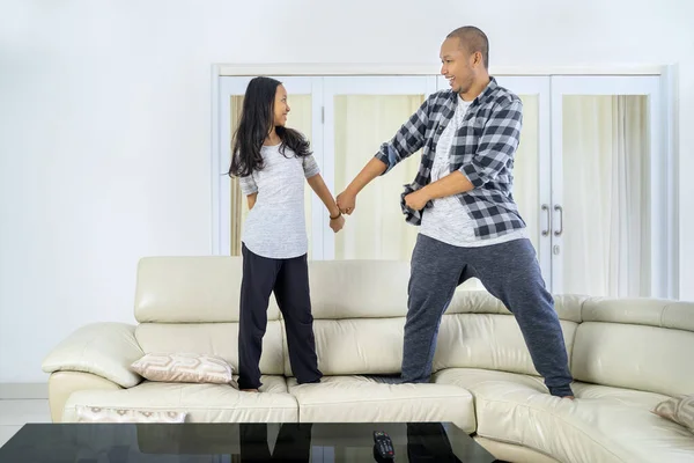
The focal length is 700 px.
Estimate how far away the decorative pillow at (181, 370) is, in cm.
244.9
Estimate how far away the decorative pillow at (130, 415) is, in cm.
205.9
